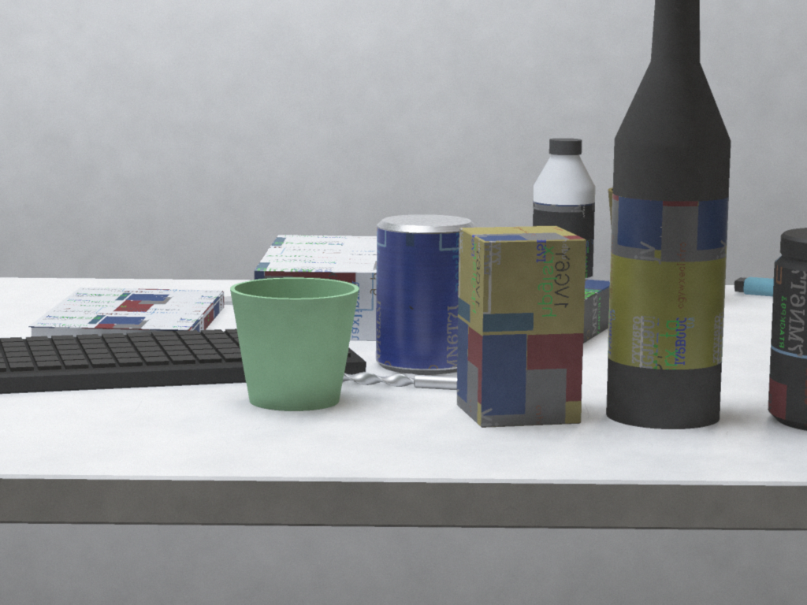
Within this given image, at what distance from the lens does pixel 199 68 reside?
2146 mm

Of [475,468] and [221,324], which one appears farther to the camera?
[221,324]

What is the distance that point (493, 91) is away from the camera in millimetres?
2153

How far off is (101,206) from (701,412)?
41.38 inches

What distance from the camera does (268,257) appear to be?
63.60 inches

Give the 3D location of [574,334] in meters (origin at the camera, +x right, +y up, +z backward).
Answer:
(0.112, -0.021, -1.279)

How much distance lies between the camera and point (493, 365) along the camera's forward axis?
1.270m

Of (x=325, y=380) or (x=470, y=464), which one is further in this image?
(x=325, y=380)

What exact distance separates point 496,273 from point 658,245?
0.106m

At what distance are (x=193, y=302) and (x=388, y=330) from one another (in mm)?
257

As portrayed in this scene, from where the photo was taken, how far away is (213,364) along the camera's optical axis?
1.398 m

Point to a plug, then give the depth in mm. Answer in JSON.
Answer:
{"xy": [754, 286], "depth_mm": 1791}

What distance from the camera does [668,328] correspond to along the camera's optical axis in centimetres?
126.7

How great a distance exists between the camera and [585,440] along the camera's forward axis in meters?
1.246

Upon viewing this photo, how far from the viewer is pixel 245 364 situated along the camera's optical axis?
132.8 cm

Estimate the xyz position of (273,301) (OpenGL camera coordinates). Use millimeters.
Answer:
(-86, 1, -1293)

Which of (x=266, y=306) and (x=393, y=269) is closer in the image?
(x=266, y=306)

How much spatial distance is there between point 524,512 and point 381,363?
0.321m
